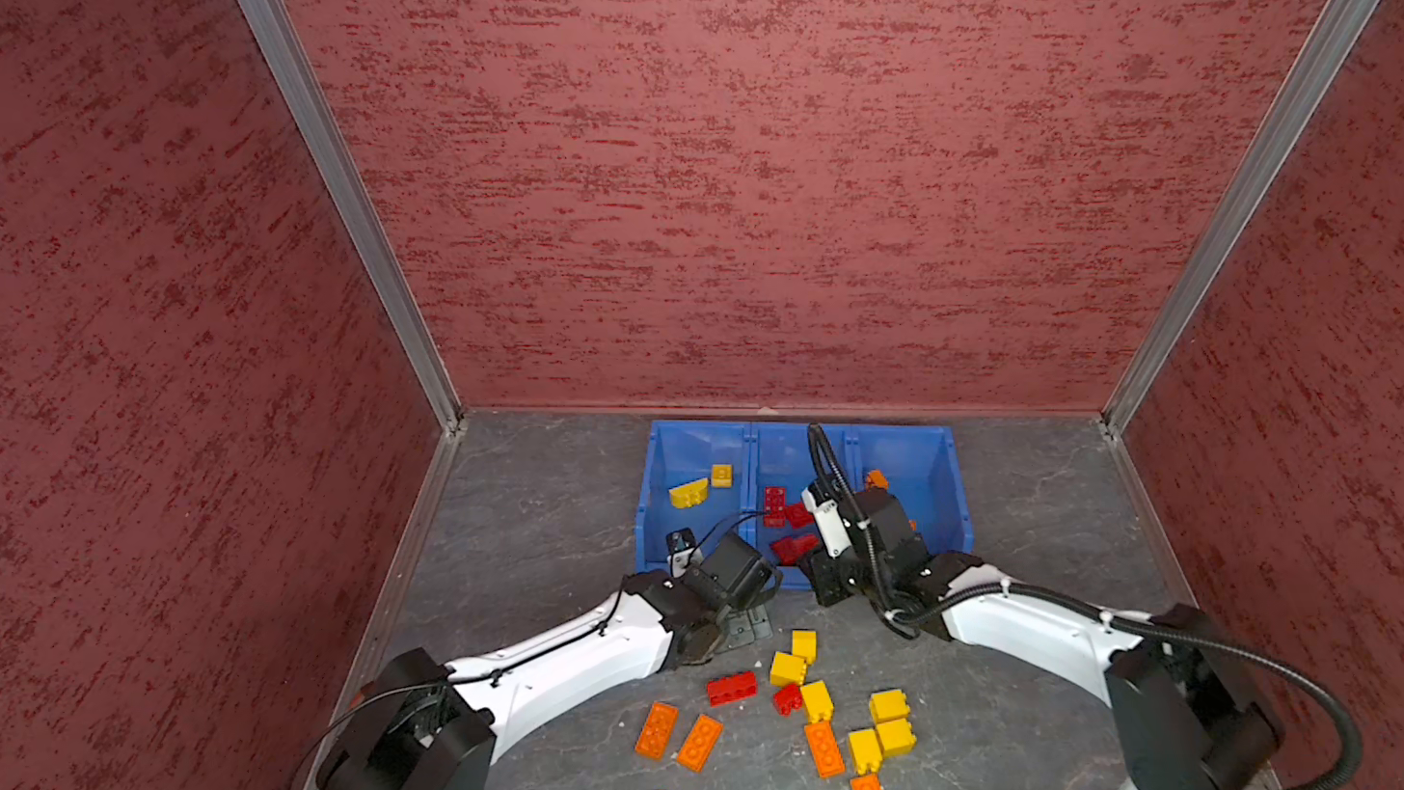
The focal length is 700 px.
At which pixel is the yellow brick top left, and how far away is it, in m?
(682, 497), 1.095 m
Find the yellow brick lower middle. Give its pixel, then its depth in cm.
(865, 743), 85.3 cm
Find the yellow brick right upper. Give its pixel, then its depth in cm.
(886, 705), 88.7 cm
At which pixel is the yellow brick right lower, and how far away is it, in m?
(897, 737), 0.855 m
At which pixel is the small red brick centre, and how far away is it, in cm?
(790, 698), 88.8 cm
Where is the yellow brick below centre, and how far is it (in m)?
(820, 705), 0.886 m
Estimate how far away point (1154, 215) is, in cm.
98.1
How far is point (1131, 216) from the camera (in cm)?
97.7
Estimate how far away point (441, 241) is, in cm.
102.0
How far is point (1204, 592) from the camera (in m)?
1.044
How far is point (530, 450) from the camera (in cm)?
119.7
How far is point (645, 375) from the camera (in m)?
1.216
